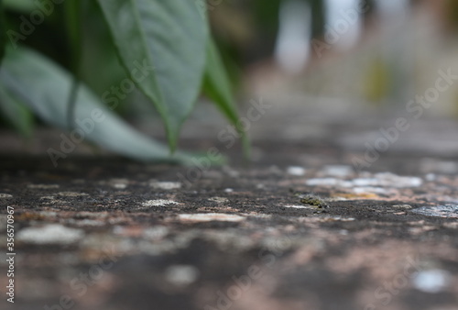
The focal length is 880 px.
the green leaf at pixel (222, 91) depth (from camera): 14 inches.
